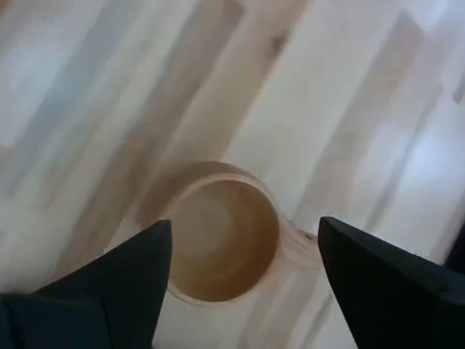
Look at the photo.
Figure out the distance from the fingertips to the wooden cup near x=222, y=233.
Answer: 16.2 cm
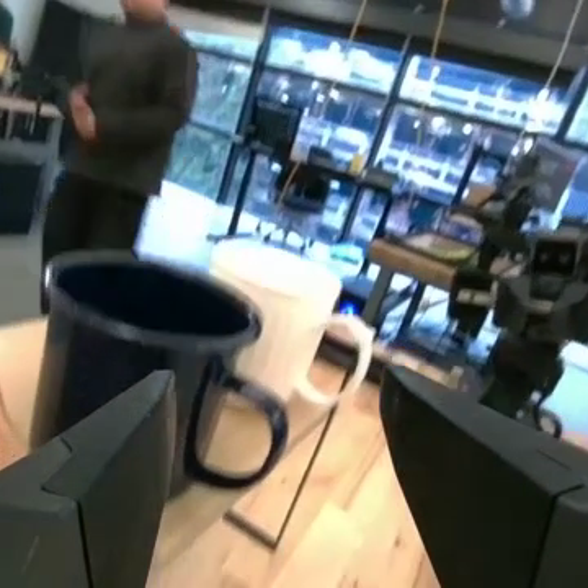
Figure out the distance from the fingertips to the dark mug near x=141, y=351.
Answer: 10.3 cm
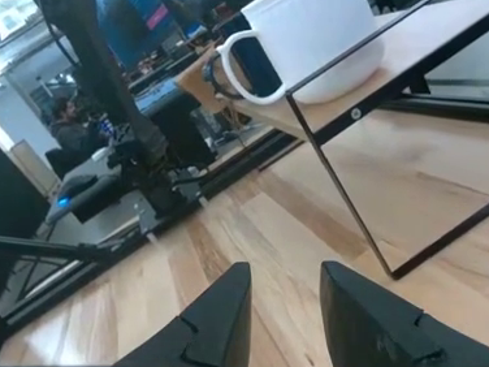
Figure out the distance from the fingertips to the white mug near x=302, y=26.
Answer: 23.7 cm
